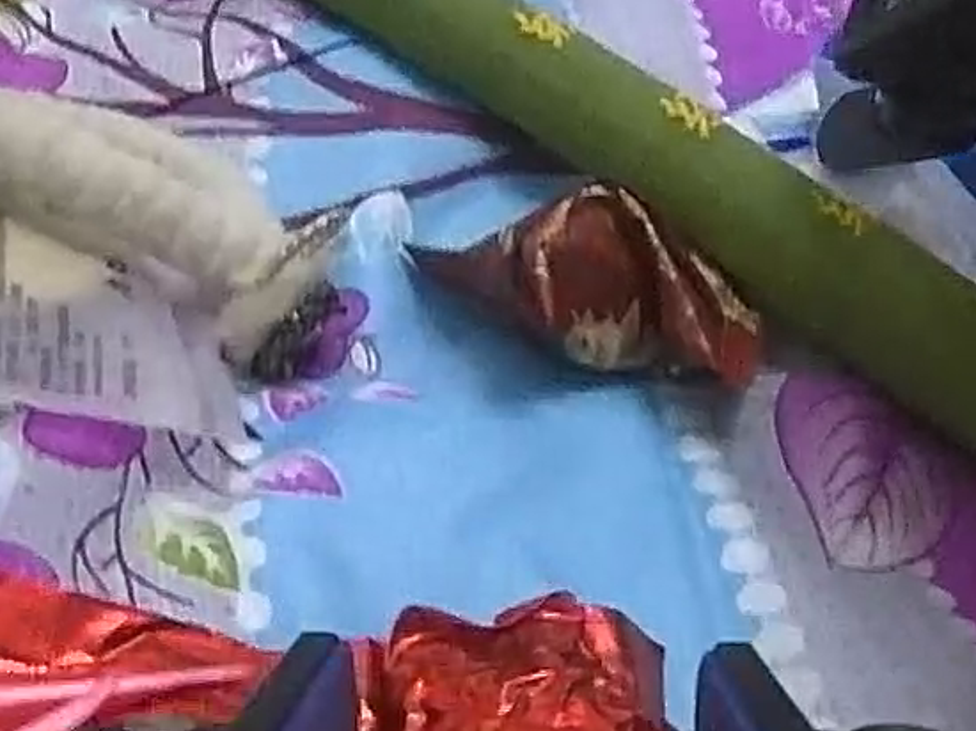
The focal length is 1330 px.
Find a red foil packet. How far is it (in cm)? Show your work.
Location: (590, 272)
Edge pixels: (511, 224), (757, 370)
Apparent size = sqrt((757 - 511)^2 + (370 - 224)^2) = 286 px
Actual size ≈ 5.5 cm
Distance from the camera = focal length * actual size / apparent size = 1330 * 5.5 / 286 = 25.6 cm
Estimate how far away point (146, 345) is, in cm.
21.7
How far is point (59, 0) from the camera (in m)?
0.291
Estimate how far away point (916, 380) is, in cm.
25.4
